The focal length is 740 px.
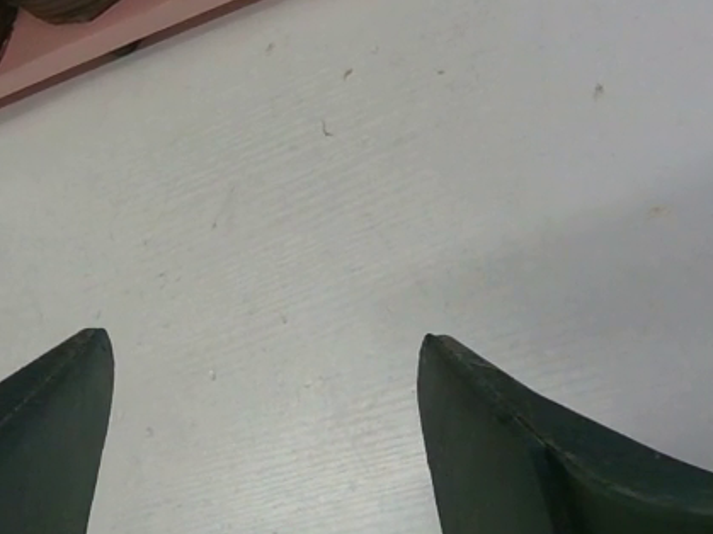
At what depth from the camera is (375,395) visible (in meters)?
0.283

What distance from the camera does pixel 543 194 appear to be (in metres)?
0.285

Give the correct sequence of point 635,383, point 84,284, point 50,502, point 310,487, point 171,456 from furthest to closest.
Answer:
point 84,284
point 171,456
point 310,487
point 635,383
point 50,502

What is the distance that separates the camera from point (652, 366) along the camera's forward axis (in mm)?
256

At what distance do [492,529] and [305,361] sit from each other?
0.656 ft

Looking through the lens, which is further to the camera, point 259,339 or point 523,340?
point 259,339

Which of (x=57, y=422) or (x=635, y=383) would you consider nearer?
(x=57, y=422)

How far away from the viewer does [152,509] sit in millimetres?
300

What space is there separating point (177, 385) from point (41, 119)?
182mm

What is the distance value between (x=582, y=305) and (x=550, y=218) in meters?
0.035

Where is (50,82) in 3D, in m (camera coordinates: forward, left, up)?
(0.397, 0.172, 0.104)

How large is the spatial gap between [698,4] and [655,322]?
0.123 meters

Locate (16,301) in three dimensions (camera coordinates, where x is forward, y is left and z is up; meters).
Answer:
(0.359, 0.173, -0.018)

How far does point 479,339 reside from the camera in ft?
0.909

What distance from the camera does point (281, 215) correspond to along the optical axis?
12.65 inches

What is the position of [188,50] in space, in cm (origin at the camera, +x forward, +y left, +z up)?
(36.9, 8.6, 11.1)

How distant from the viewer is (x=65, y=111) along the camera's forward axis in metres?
0.386

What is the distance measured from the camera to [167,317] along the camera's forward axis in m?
0.325

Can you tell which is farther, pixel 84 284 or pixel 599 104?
pixel 84 284

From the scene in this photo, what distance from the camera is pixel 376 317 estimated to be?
0.293 m

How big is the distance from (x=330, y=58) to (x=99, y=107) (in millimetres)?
131

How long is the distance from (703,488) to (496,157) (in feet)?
0.753

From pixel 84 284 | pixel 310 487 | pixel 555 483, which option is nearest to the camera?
pixel 555 483
